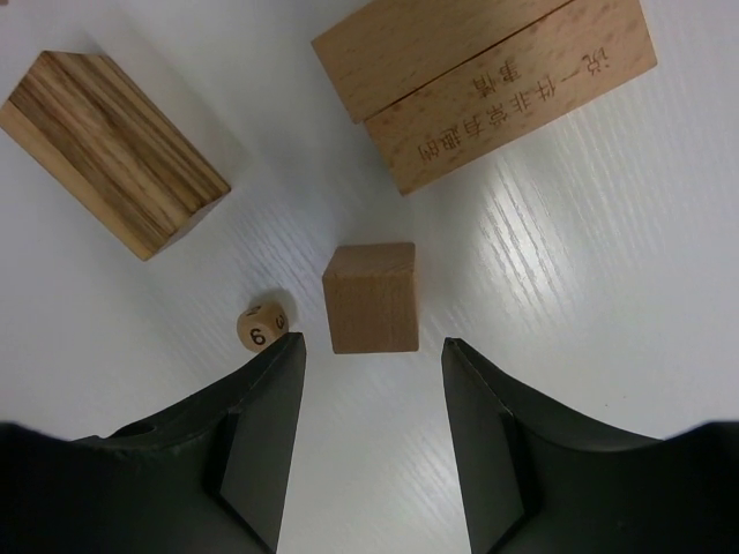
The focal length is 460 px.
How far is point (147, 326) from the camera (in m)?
0.194
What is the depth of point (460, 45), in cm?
11.8
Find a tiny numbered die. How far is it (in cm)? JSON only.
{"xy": [262, 323], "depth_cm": 17.4}
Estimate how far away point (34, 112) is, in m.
0.133
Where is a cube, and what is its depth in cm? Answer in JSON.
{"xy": [371, 277], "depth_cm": 14.5}
